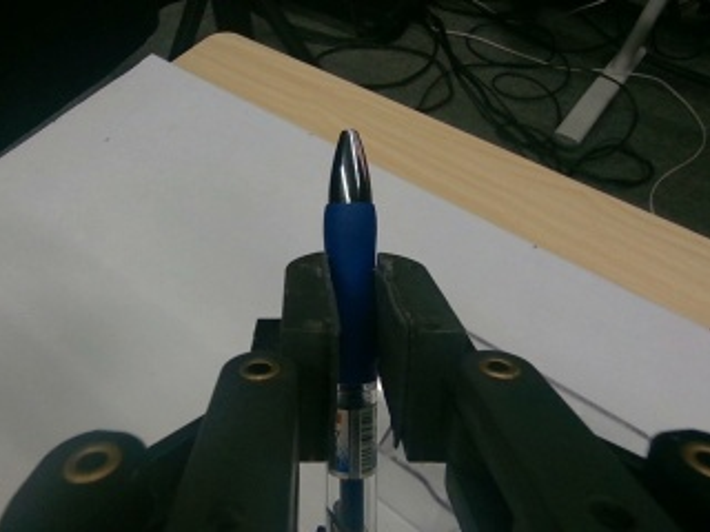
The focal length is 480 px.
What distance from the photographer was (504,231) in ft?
1.17

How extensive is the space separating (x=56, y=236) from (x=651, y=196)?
1.31 meters

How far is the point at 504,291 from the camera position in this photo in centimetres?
33.0

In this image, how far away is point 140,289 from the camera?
1.051 feet

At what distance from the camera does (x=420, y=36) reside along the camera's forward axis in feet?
5.15

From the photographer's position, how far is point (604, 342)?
312mm

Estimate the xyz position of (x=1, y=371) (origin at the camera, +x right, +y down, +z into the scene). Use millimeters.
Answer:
(-223, 67, 283)

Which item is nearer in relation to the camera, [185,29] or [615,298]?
[615,298]

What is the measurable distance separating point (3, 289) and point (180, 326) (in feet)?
0.44

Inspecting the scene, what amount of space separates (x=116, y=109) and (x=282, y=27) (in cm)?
103.0

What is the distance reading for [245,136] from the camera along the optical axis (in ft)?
1.33

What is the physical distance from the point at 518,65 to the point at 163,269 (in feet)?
4.79

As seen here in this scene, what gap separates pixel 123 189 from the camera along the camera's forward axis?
36.8 centimetres

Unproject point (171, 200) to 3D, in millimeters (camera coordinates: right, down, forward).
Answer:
(-143, -51, 364)

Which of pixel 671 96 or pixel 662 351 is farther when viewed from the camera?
pixel 671 96

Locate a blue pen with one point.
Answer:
[351, 251]

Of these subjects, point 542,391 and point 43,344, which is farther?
point 43,344

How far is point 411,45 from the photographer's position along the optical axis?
5.059ft
